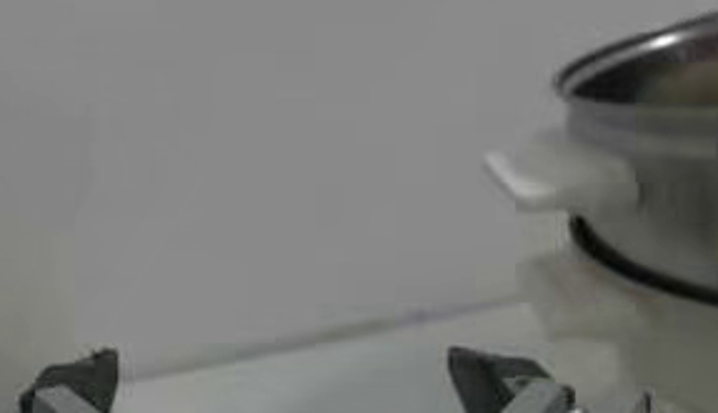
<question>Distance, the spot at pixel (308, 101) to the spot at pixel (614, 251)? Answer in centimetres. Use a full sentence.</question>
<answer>Measured in 3D, the distance from the spot at pixel (308, 101) to the spot at pixel (614, 251) is 34.8 centimetres.</answer>
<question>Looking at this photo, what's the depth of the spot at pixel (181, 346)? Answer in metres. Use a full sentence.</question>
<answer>From the lens, the spot at pixel (181, 346) is about 0.712 metres away.</answer>
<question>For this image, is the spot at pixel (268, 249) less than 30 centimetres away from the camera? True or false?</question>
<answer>false</answer>
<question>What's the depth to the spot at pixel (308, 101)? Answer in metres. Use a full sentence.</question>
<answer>The spot at pixel (308, 101) appears at a camera distance of 0.665 metres.</answer>
